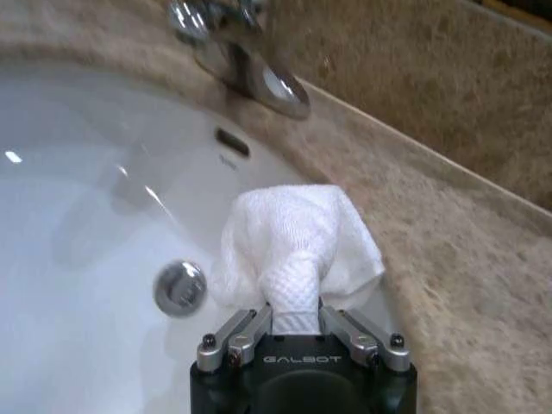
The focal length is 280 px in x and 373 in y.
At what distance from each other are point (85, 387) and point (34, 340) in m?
0.057

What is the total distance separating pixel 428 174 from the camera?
31.8 centimetres

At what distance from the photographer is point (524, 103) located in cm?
29.1

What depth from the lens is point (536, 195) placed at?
32.6cm

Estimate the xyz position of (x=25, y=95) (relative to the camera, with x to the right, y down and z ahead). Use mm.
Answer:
(-272, -94, 299)

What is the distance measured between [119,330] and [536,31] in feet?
1.541

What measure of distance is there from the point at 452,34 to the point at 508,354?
0.768 feet

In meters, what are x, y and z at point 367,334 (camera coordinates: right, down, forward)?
(0.043, 0.044, 0.134)

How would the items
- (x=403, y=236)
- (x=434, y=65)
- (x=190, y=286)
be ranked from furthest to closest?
(x=190, y=286) → (x=434, y=65) → (x=403, y=236)

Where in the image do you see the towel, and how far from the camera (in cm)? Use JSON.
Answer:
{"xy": [297, 246], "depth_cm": 18.1}

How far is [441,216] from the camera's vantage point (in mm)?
278

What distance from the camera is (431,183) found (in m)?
0.309

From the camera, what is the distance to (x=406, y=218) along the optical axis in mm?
263

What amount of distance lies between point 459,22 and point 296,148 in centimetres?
19.1

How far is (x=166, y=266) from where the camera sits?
0.357 meters

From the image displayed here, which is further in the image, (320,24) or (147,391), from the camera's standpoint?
(320,24)

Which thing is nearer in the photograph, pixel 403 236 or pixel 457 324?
pixel 457 324

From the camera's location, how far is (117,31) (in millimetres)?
340
